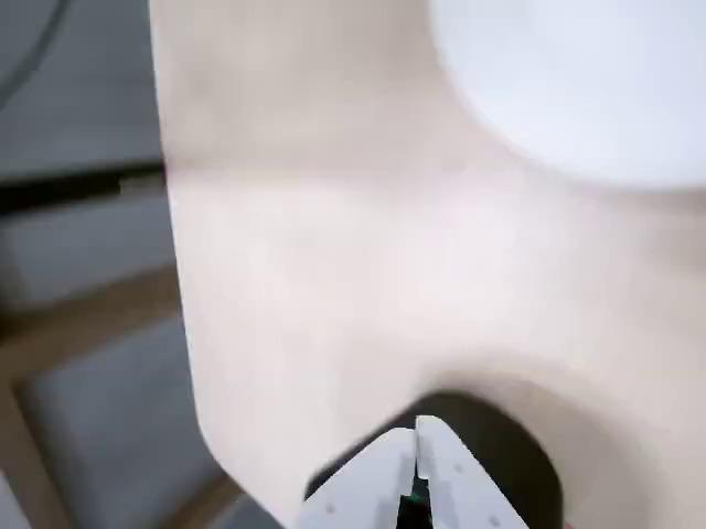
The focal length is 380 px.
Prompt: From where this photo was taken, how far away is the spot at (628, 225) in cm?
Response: 14.5

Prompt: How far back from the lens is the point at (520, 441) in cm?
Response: 20.2

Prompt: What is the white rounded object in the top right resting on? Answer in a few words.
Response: The pale tabletop

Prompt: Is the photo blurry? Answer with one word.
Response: Yes

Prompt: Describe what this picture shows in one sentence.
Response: A blurry view from above of a pale tabletop with a white rounded object and a dark rounded object on it, a pale gripper at the bottom edge, and a grey floor with a wooden frame off to the left.

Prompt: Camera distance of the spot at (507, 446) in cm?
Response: 20.0

